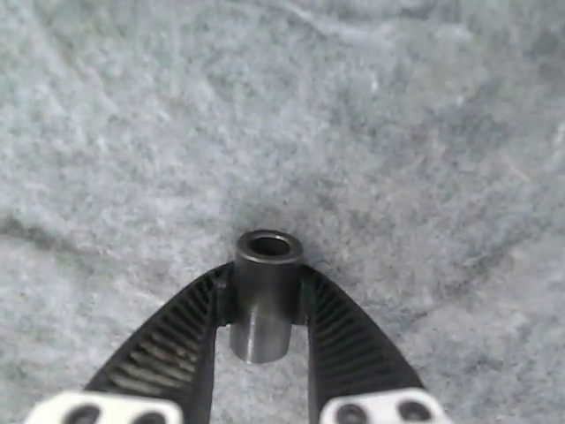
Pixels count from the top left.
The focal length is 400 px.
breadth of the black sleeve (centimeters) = 1.9
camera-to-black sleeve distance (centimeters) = 10.6
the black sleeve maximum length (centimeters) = 3.8
